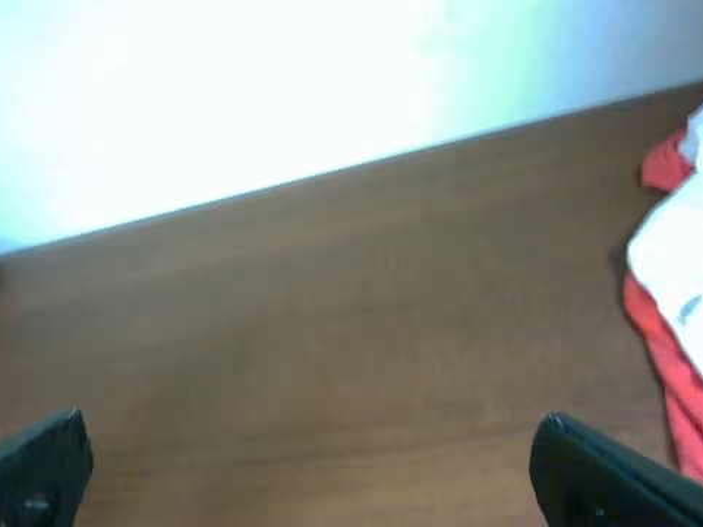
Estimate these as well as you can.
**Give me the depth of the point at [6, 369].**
Looking through the camera, the point at [6, 369] is about 50.4 cm away.

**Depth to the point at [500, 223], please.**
From where the picture was taken, the point at [500, 223] is about 51.1 cm away.

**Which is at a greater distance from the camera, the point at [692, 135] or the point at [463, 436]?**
Ranking the point at [692, 135] and the point at [463, 436] by depth, the farther comes out as the point at [692, 135].

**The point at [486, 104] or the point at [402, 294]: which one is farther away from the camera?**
Given the point at [486, 104] and the point at [402, 294], the farther one from the lens is the point at [486, 104].

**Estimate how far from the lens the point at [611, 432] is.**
In this image, the depth of the point at [611, 432] is roughly 33.4 cm.

